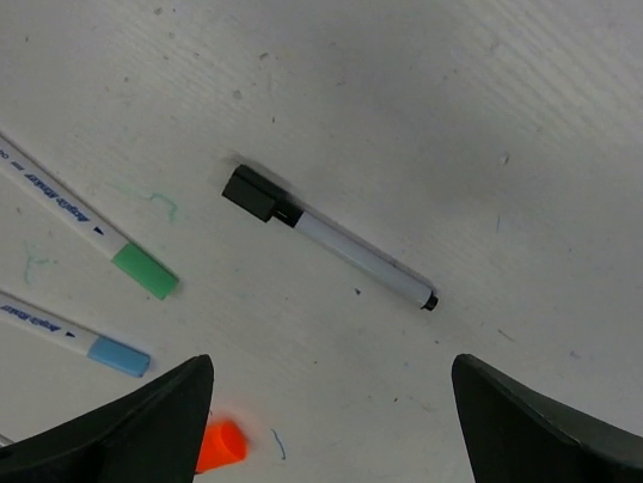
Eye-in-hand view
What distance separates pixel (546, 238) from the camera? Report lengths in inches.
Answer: about 7.5in
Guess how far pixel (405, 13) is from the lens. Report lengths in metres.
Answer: about 0.170m
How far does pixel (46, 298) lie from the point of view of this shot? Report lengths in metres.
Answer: about 0.258m
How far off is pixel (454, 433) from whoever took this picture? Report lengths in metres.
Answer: about 0.242m
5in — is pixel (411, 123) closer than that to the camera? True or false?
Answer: false
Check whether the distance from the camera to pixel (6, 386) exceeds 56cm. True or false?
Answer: false
